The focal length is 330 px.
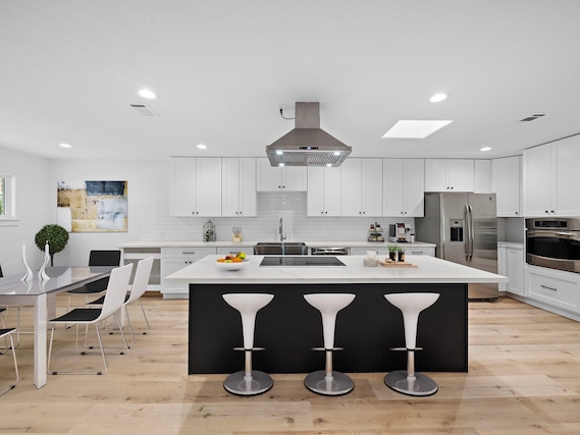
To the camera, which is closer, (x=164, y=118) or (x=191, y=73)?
(x=191, y=73)

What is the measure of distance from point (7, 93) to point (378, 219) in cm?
525

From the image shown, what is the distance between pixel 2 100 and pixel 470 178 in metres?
6.25

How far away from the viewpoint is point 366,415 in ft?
7.22

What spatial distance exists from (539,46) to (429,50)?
65 cm

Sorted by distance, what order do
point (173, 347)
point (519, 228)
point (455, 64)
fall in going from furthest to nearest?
point (519, 228), point (173, 347), point (455, 64)

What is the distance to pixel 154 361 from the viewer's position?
10.0 ft

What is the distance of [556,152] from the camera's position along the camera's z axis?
14.4ft

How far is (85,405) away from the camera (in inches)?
92.0

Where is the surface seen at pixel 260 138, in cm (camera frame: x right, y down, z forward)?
(-38, -103, 430)

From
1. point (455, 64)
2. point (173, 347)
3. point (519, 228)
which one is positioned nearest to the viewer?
point (455, 64)

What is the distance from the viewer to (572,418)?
2175 mm

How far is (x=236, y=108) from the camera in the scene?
3170 millimetres

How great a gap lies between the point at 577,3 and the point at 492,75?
797mm

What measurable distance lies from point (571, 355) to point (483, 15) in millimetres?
3272

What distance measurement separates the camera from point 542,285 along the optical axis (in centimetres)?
466

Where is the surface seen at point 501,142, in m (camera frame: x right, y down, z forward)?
(2.88, -1.03, 4.50)

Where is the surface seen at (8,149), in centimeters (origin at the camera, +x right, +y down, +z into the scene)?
(-423, -103, 501)

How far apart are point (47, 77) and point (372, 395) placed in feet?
11.1

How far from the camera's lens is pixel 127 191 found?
5980 millimetres

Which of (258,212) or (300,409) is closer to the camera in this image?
(300,409)

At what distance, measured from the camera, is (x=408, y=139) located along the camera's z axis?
4.37m

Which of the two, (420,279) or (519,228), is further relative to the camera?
(519,228)
